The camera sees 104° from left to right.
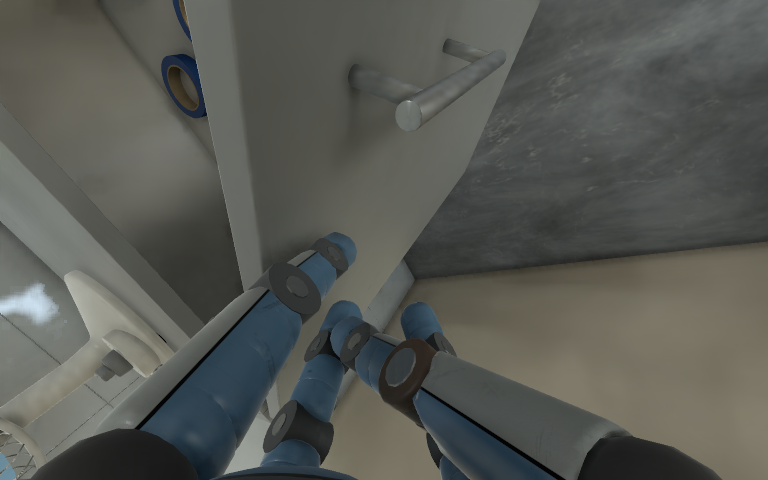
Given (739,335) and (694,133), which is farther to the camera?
(694,133)

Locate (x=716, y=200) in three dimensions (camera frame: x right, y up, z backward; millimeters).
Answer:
(742, 88, -678)

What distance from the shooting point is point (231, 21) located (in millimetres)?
79

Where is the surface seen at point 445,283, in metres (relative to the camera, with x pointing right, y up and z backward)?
(0.234, -0.166, -1.157)

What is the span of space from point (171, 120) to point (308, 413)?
77.5cm

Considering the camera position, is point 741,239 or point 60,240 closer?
point 60,240

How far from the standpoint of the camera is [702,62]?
575mm

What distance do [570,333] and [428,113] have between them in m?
0.785

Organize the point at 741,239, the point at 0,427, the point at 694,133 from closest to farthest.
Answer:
the point at 0,427 < the point at 694,133 < the point at 741,239

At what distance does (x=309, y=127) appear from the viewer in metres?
0.129

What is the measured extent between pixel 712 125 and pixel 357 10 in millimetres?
849

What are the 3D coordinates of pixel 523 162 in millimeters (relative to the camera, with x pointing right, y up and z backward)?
(379, 211, -825)

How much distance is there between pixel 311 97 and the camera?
0.396 feet

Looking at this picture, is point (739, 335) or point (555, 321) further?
point (555, 321)

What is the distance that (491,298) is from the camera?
0.959 meters

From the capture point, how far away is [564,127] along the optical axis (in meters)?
0.737

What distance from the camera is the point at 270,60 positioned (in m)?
0.095

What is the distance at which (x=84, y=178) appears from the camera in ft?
1.801

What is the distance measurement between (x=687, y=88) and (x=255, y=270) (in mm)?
865

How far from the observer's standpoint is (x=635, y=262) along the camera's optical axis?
80.4 centimetres

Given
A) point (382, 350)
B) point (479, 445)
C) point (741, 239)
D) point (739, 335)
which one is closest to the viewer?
point (479, 445)

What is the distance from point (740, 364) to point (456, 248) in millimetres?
698

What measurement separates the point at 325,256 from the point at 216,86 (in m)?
0.072
